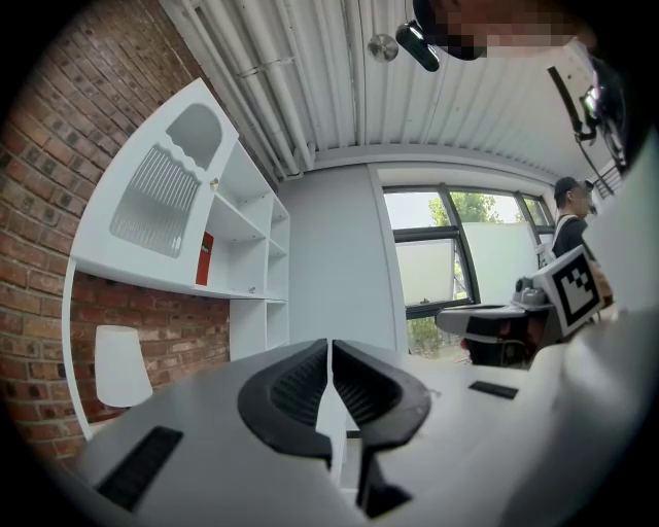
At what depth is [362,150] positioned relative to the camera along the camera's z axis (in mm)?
1565

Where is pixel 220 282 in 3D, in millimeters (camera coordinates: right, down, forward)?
(-568, 102, 720)

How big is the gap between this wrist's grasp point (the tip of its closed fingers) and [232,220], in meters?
0.710

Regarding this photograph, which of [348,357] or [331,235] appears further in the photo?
[331,235]

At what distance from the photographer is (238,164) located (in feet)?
2.134

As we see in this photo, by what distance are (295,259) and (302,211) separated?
0.534 m

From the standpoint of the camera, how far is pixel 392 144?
5.083 feet

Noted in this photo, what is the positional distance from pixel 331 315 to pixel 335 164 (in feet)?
5.349

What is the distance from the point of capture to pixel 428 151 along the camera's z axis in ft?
4.808

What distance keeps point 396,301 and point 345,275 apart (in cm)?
48.0

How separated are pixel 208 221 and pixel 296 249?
0.879 m

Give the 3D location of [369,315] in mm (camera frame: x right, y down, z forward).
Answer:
(324, 422, 1194)

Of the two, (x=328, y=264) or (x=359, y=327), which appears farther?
(x=328, y=264)

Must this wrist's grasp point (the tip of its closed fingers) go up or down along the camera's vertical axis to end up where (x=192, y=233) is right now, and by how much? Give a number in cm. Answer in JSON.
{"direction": "up", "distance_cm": 13.6}

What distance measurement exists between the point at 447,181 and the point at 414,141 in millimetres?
731

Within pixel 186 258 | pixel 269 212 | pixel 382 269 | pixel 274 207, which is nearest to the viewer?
pixel 186 258

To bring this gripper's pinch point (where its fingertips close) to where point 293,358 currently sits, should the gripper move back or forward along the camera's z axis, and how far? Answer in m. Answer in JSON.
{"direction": "back", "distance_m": 0.031}

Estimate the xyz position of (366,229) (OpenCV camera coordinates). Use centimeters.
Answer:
(34.7, -32.0, 141.0)

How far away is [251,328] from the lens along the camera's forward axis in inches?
27.68

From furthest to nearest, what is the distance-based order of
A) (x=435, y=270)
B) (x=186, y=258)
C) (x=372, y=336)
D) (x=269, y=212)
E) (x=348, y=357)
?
(x=435, y=270), (x=372, y=336), (x=269, y=212), (x=186, y=258), (x=348, y=357)

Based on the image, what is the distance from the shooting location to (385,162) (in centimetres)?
162.0

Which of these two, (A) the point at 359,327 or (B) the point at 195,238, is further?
(A) the point at 359,327

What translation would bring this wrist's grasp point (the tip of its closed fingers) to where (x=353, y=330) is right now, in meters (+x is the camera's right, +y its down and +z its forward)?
(0.190, 0.488, 1.064)

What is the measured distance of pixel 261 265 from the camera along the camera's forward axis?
2.516 feet

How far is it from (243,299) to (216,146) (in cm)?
69.1

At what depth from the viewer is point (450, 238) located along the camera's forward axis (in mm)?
1583

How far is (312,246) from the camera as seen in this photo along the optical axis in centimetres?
142.1
